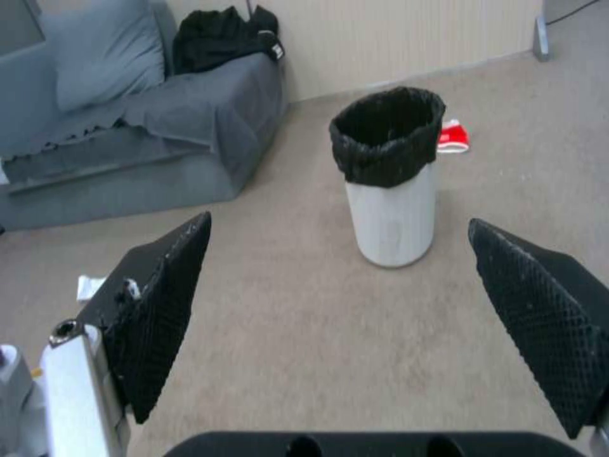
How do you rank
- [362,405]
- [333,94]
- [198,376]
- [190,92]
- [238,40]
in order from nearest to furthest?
[362,405], [198,376], [190,92], [238,40], [333,94]

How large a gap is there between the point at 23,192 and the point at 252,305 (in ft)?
4.429

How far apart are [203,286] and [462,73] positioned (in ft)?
4.290

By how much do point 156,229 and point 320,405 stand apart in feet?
2.965

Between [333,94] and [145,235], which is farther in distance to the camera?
[333,94]

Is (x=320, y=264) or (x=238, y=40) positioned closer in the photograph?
(x=320, y=264)

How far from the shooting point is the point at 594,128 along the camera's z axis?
35.38 inches

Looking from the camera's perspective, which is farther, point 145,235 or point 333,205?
point 145,235

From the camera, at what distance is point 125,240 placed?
1.202 m

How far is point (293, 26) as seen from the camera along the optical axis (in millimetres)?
1572

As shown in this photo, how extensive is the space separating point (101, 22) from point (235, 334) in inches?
55.37

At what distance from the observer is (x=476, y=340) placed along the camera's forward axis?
57.3cm

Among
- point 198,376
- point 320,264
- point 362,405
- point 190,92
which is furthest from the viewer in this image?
point 190,92

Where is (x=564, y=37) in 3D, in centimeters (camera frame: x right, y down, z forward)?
(115.7, -65.5, 139.0)

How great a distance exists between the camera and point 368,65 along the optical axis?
61.72 inches

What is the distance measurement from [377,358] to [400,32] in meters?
1.282

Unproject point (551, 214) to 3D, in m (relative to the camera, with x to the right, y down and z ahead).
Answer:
(0.574, -0.033, 0.726)

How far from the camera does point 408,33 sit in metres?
1.465

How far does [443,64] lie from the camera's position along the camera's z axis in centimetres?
148.8

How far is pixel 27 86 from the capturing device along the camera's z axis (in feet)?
5.188

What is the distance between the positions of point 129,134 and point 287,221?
2.063 feet

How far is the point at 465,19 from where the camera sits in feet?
4.551

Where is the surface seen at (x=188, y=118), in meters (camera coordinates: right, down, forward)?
(-0.392, -0.289, 1.048)
